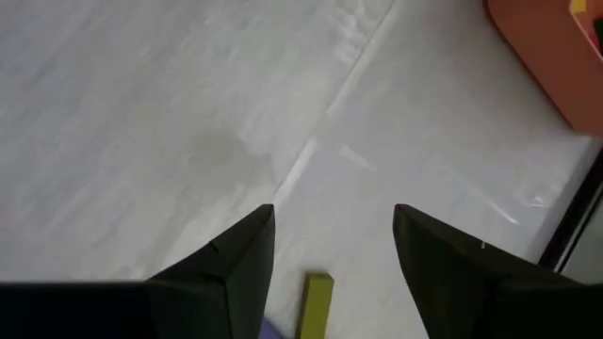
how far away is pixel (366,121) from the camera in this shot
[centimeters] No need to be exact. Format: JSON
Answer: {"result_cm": 29}
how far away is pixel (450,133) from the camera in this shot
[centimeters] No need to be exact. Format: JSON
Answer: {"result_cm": 32}
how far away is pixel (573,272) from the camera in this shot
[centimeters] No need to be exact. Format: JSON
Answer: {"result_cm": 37}
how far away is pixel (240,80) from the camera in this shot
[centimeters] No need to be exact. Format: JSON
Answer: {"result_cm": 26}
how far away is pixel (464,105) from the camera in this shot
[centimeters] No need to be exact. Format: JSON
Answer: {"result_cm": 33}
